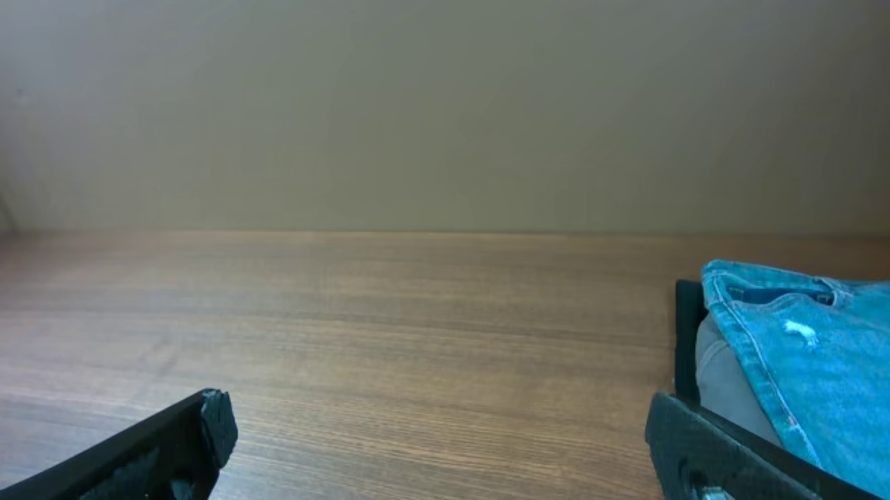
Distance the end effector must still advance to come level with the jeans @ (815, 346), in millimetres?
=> For the fingertips to be even with the jeans @ (815, 346), the arm must advance 184 mm.
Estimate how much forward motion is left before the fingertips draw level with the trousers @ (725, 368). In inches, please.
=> The forward distance from the fingertips along the tool axis to the trousers @ (725, 368) is 6.8 in.
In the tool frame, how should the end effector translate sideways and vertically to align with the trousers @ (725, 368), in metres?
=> The sideways and vertical offset from the gripper's axis to the trousers @ (725, 368) is 0.192 m to the right and 0.129 m down.
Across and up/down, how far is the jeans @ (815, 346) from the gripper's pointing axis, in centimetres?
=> In the end effector's frame, pointing the fingers straight at the jeans @ (815, 346) calls for a shift of 25.9 cm to the right and 11.9 cm down.
